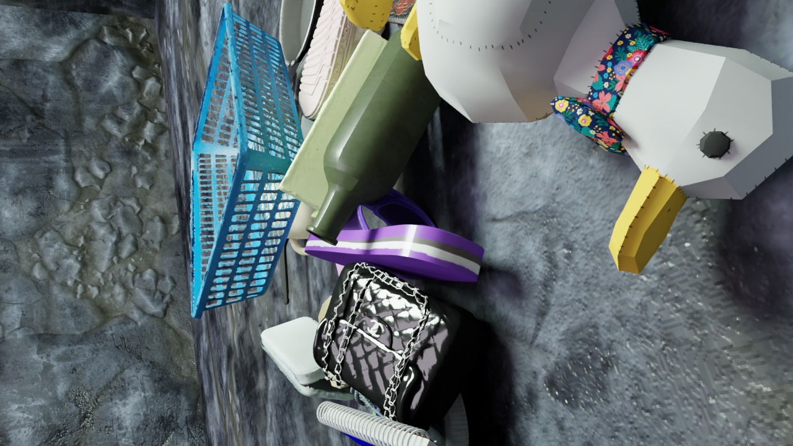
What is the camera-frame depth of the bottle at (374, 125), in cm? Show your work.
Edges: (420, 60), (320, 237)
Physical size across the line of sight: about 18.7 cm
Size in pixels = sqrt((420 - 320)^2 + (237 - 60)^2) = 203 px
Focal length: about 570 px
Depth = focal length * physical size / size in pixels = 570 * 18.7 / 203 = 52.5 cm
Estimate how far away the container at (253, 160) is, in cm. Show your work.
Edges: (229, 3), (209, 309)
Physical size across the line of sight: about 39.8 cm
Size in pixels = sqrt((229 - 209)^2 + (309 - 3)^2) = 307 px
Depth = focal length * physical size / size in pixels = 570 * 39.8 / 307 = 73.9 cm
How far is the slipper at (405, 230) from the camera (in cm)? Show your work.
Edges: (310, 235), (481, 261)
Physical size across the line of sight: about 17.8 cm
Size in pixels = sqrt((481 - 310)^2 + (261 - 235)^2) = 173 px
Depth = focal length * physical size / size in pixels = 570 * 17.8 / 173 = 58.6 cm
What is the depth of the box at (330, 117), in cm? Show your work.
Edges: (380, 36), (298, 200)
Physical size across the line of sight: about 19.0 cm
Size in pixels = sqrt((380 - 298)^2 + (200 - 36)^2) = 183 px
Depth = focal length * physical size / size in pixels = 570 * 19.0 / 183 = 59.2 cm
